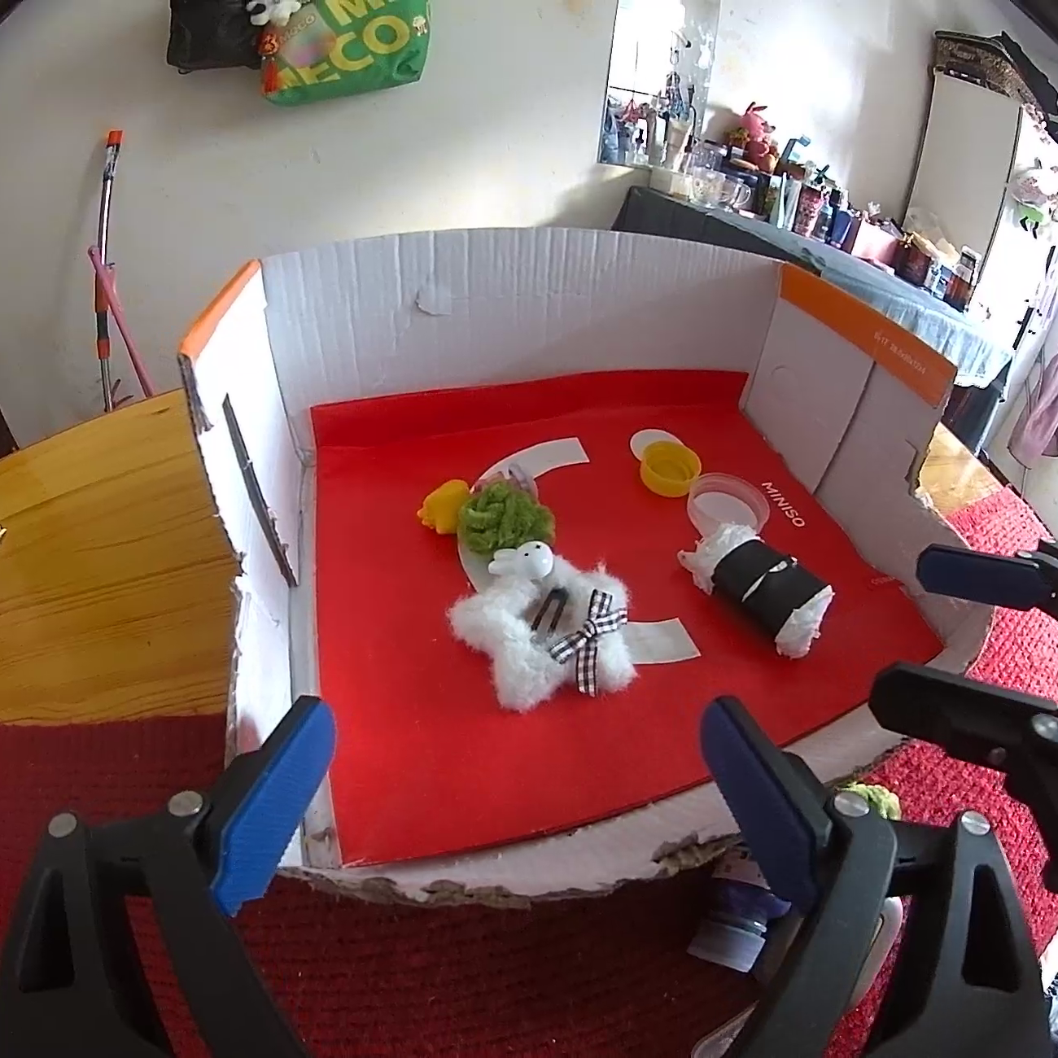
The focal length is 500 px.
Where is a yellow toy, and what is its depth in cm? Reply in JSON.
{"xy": [441, 509], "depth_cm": 19.9}
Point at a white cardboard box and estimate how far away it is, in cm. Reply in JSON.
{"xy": [843, 395], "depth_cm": 21.0}
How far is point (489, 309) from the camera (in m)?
0.217
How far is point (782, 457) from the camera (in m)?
0.264
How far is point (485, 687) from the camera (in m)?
0.162
